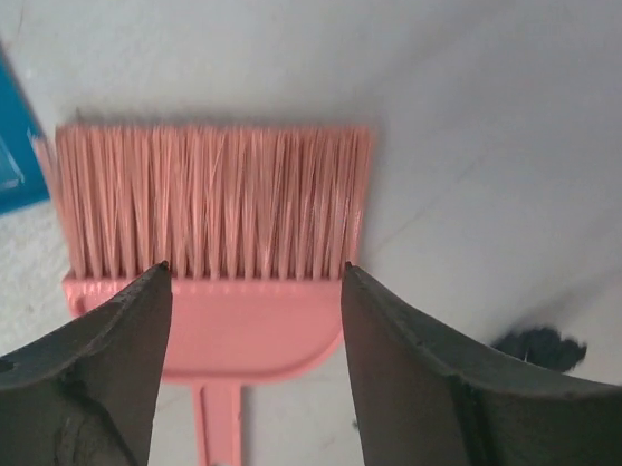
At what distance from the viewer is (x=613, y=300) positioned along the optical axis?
0.721 feet

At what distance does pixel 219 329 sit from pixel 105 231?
6.5 centimetres

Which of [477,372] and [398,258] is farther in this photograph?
[398,258]

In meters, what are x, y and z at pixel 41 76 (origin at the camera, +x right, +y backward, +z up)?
(-0.097, -0.163, 0.057)

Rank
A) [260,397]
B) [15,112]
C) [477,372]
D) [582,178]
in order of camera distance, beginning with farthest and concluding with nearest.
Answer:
[260,397]
[582,178]
[15,112]
[477,372]

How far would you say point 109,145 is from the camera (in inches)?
6.79

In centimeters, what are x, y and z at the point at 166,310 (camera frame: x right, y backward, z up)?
(-4.2, -13.6, -2.2)

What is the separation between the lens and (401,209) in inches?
7.68

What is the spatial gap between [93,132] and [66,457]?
0.13m

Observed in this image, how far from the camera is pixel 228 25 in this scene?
0.16 meters

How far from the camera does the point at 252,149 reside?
0.585 feet

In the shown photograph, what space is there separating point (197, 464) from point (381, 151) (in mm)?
178

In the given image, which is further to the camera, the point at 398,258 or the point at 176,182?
the point at 398,258

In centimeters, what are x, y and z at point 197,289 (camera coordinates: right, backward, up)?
(-4.8, -19.6, -2.3)

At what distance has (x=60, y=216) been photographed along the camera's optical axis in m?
0.18

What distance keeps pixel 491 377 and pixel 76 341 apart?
0.07 meters

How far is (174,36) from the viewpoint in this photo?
0.16m

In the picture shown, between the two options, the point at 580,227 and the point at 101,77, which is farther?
the point at 580,227

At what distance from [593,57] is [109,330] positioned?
184 mm

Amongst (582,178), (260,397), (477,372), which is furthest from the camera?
(260,397)

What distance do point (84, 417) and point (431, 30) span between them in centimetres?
15.9

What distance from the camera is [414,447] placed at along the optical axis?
82 millimetres

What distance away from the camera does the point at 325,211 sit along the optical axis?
18.9cm
